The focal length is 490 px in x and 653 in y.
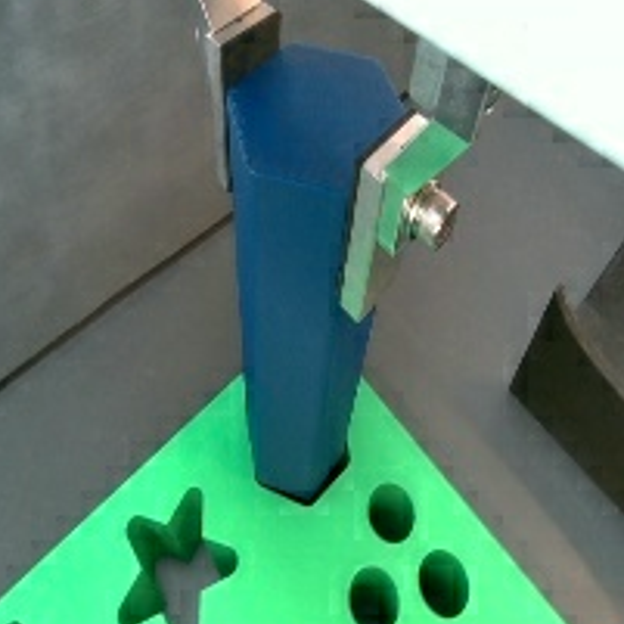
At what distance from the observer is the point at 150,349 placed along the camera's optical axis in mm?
334

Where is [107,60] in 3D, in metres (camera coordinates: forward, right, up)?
(0.335, -0.146, 0.135)

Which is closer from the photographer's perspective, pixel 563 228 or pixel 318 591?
pixel 318 591

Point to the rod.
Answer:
(302,296)

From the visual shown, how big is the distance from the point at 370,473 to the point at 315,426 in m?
0.065

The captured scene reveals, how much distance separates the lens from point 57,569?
0.218 metres

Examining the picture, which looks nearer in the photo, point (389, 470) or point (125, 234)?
point (389, 470)

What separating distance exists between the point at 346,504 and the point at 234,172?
141mm

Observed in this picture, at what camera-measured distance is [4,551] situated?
0.883 ft

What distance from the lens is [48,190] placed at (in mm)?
323

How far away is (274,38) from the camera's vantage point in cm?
14.2

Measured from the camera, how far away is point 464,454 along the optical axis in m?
0.300

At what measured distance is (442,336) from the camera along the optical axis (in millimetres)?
338

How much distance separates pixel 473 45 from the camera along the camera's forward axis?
0.252 ft

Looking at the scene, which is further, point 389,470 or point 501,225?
point 501,225

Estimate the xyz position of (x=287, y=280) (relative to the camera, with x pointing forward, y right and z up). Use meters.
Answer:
(0.140, -0.007, 0.007)

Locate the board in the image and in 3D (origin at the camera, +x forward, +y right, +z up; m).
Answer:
(85,606), at (0.211, -0.103, -0.101)

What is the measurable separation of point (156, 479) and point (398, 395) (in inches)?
6.18

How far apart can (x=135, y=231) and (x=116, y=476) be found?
0.449 ft
